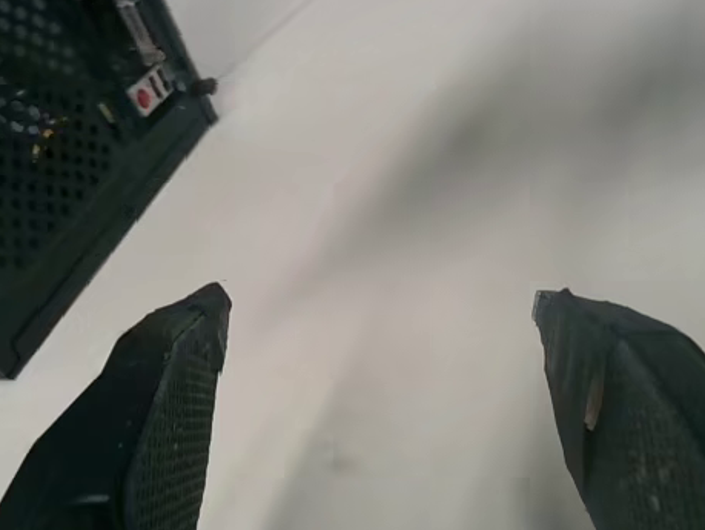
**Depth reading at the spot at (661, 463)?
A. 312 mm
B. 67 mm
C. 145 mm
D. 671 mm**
B

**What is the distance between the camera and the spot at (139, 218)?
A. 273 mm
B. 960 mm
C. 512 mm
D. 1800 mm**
A

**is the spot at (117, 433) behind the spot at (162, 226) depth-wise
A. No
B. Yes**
A

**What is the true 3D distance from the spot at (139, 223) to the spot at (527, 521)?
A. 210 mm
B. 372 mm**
A

